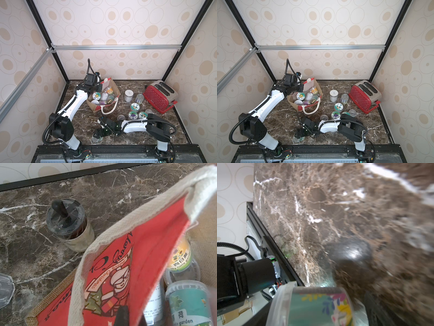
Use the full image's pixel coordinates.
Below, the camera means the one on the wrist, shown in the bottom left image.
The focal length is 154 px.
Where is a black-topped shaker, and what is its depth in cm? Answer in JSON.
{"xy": [68, 224], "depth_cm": 24.4}
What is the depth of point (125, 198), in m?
0.397
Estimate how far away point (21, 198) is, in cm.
37.9
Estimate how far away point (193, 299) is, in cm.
22.4
